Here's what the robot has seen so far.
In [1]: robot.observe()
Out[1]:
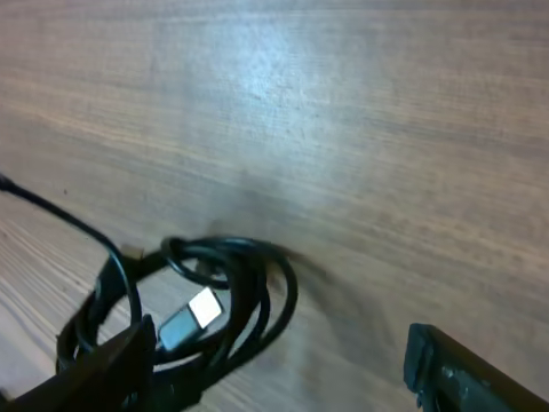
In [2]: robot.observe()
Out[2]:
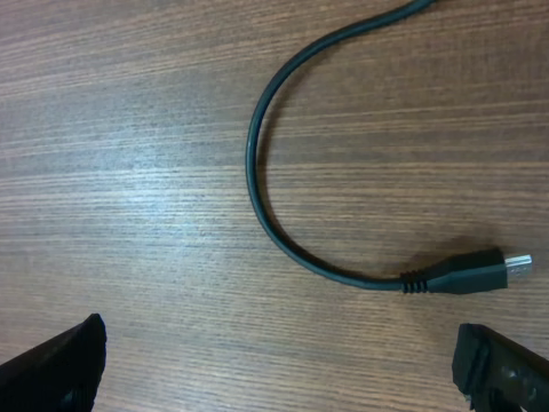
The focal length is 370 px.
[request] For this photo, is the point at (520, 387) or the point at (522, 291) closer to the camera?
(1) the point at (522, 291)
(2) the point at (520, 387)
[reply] 2
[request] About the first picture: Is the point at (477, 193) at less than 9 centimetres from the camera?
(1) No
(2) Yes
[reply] 1
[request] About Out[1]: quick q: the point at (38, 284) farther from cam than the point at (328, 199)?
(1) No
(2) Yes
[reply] 2
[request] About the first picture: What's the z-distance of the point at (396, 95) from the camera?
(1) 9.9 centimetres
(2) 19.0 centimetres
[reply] 2
